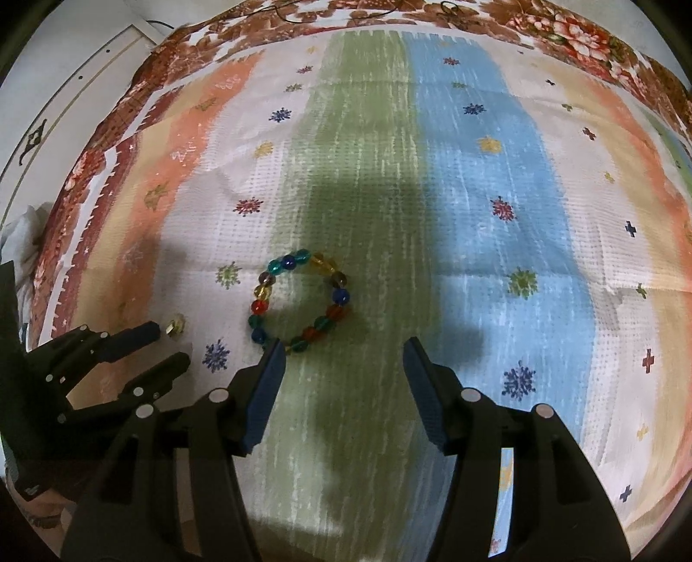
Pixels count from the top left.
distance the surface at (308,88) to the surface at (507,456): 0.369 meters
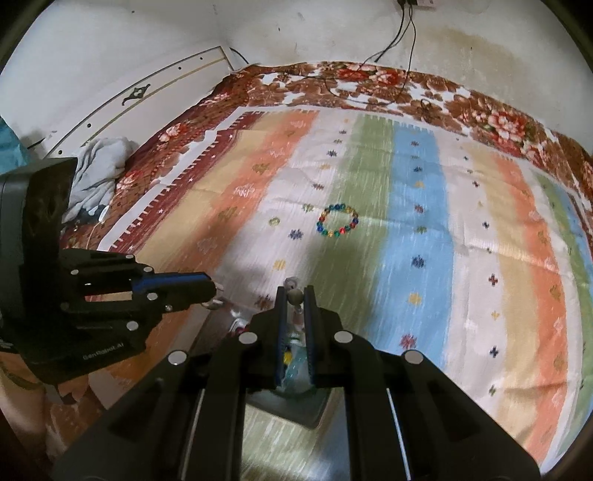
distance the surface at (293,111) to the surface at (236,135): 0.200 meters
